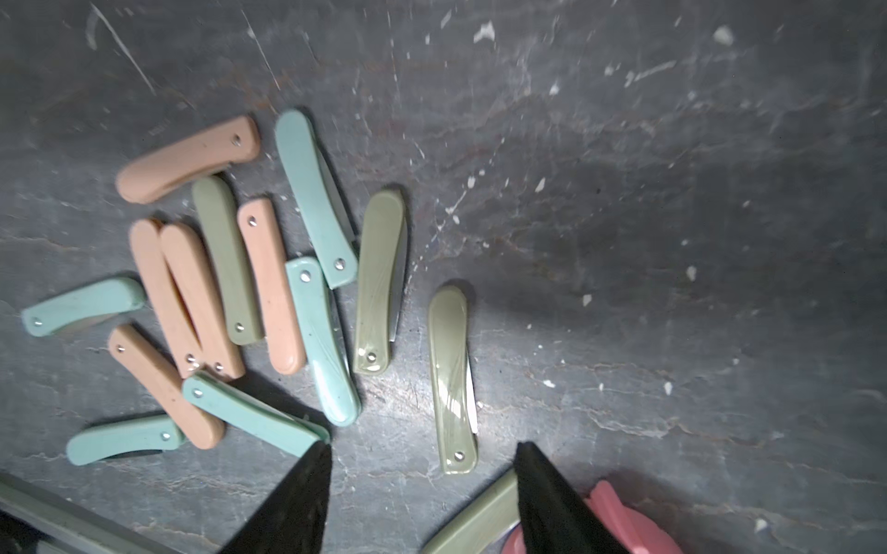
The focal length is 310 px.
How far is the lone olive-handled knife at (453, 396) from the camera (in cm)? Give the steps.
True size ≈ 10.5 cm
Edges: (445, 286), (460, 474)
Size in pixels = √((460 − 445)² + (474 − 286)²) = 189 px
Distance = focal length × true size ÷ size in pixels = 310 × 10.5 ÷ 189 = 17.2 cm
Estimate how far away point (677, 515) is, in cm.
16.8
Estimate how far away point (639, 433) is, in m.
0.168
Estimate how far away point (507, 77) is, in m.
0.166
